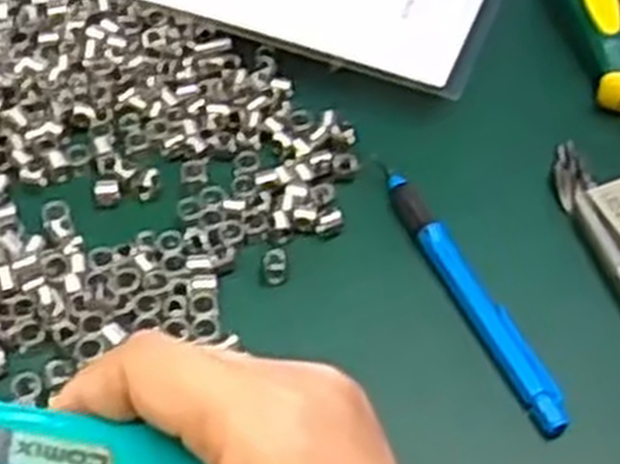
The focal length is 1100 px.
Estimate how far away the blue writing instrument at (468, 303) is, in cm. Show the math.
Endpoints: (392, 171), (564, 431)
Actual span ≈ 11.4 cm
Apparent span = sqrt((564 - 392)^2 + (431 - 171)^2) = 312 px
Depth = focal length * actual span / apparent span = 1100 * 11.4 / 312 = 40.2 cm
